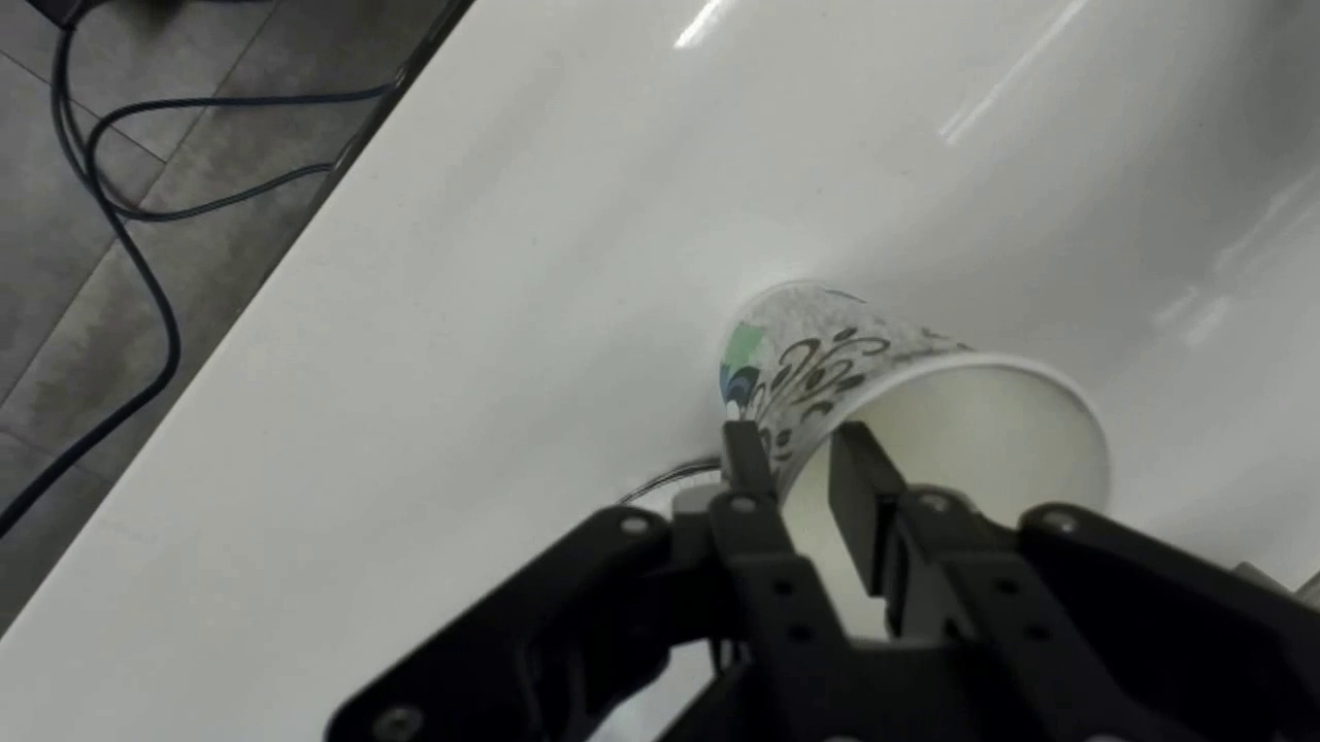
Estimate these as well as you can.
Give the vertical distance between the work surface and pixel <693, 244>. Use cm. 0.0
